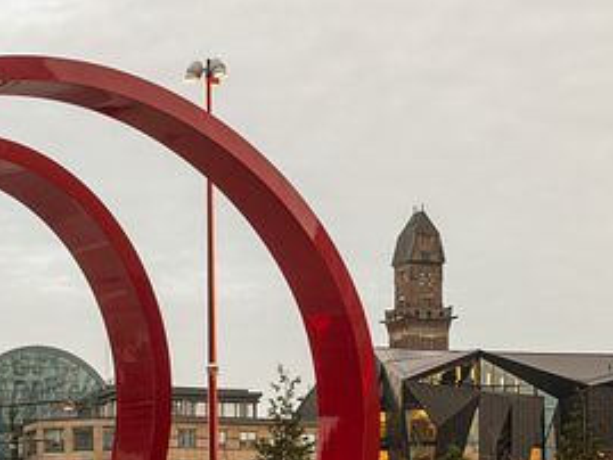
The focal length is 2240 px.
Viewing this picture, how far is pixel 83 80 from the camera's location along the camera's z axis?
759 inches

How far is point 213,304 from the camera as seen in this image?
39170mm

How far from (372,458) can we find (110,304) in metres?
3.15

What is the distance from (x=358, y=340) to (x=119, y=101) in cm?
317

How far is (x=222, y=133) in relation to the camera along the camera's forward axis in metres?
20.4

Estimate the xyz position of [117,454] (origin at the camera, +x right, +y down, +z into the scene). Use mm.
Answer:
(-1847, 2192, 21910)

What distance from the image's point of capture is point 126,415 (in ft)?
71.2

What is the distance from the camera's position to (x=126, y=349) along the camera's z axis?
853 inches

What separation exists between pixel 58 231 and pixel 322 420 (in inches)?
129

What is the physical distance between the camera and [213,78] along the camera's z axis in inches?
1565

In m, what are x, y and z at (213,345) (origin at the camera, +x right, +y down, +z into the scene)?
(-1.63, 2.01, 39.21)

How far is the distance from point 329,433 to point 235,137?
9.40ft

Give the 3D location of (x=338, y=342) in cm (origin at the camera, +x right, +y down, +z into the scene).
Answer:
(29, 104, 2074)

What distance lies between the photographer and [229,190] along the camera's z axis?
20938mm

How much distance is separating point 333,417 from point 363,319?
945mm

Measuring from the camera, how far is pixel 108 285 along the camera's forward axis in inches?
857

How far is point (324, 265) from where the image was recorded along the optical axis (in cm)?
2081
